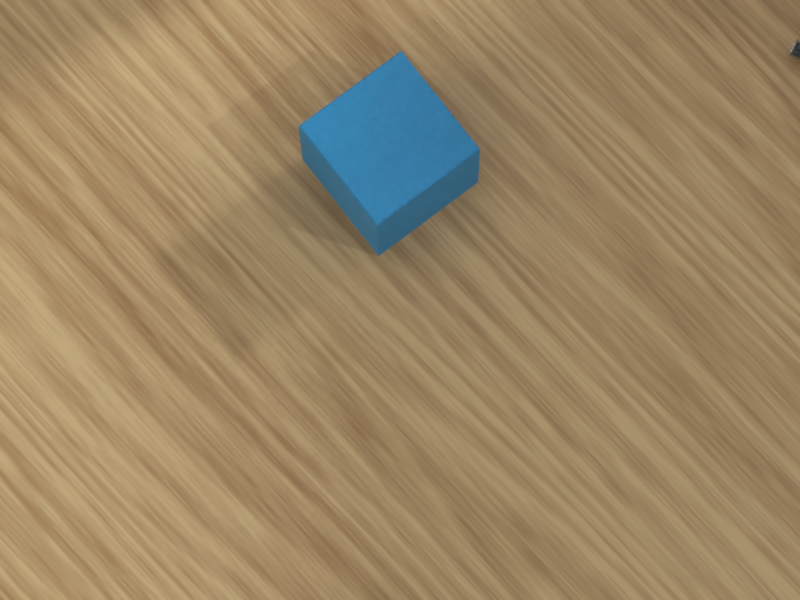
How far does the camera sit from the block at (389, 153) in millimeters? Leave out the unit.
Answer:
805
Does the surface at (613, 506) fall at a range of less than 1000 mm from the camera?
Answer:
Yes.
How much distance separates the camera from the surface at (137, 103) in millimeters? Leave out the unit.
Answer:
840
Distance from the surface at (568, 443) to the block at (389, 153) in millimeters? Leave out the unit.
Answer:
82
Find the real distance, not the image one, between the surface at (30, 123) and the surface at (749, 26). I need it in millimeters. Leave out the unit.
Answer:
178
